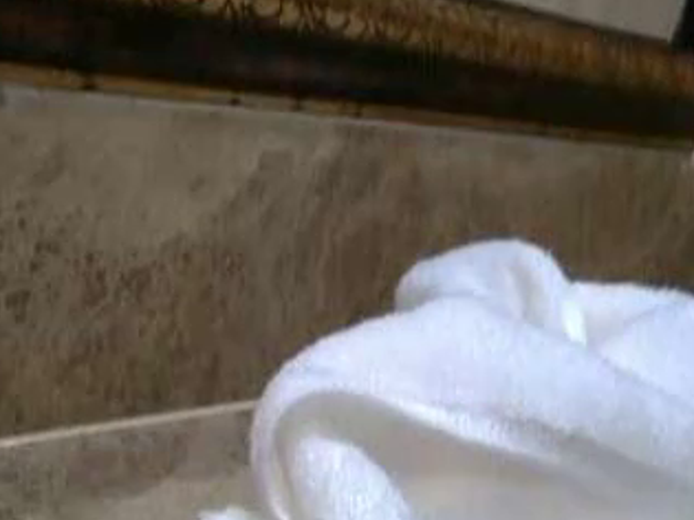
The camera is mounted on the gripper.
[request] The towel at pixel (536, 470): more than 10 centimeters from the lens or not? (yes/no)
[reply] Yes.
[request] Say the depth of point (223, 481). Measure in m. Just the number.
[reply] 0.31
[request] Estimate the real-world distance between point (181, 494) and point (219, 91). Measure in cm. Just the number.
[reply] 13
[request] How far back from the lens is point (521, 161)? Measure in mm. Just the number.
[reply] 442
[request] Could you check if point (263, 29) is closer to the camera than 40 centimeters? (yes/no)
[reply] Yes.
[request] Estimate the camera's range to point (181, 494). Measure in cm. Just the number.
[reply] 29
